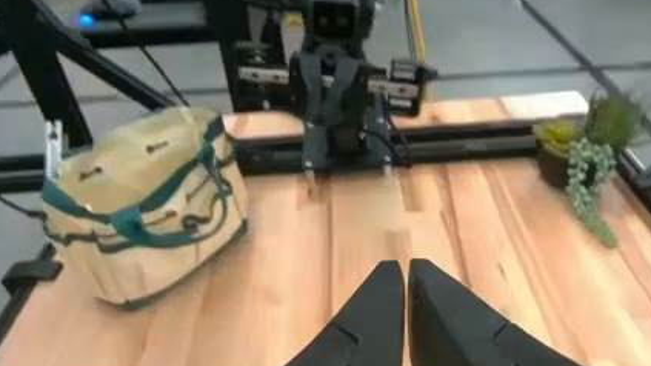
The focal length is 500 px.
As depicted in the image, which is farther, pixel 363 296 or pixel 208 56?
pixel 208 56

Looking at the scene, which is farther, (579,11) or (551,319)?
(579,11)

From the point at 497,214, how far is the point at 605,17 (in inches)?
141.42

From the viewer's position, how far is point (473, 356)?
0.064m

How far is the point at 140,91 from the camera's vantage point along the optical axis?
0.644m

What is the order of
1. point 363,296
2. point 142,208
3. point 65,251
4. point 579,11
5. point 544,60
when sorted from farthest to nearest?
1. point 579,11
2. point 544,60
3. point 65,251
4. point 142,208
5. point 363,296

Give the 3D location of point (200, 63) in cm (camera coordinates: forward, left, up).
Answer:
(329.9, 79.8, 76.8)

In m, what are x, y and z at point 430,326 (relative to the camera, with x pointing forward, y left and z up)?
(0.081, -0.017, -0.024)

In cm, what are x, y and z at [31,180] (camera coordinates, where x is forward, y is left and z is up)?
(73.8, 41.8, 0.3)

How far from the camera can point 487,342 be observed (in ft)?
0.218

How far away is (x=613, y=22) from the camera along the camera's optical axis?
11.062 ft

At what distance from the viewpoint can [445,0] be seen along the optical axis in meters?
4.015

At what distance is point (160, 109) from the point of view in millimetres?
651

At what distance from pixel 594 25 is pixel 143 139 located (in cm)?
366.4

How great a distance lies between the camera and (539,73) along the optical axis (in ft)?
9.373

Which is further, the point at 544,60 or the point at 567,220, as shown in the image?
the point at 544,60

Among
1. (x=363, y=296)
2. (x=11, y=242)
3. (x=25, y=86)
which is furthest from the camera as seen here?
(x=25, y=86)

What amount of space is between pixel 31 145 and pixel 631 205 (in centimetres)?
276.0

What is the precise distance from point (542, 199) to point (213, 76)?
277.3 centimetres

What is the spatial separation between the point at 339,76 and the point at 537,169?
1.194ft

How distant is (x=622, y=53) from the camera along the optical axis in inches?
117.34

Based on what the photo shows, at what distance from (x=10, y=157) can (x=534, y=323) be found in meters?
0.767

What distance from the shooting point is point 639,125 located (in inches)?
22.68
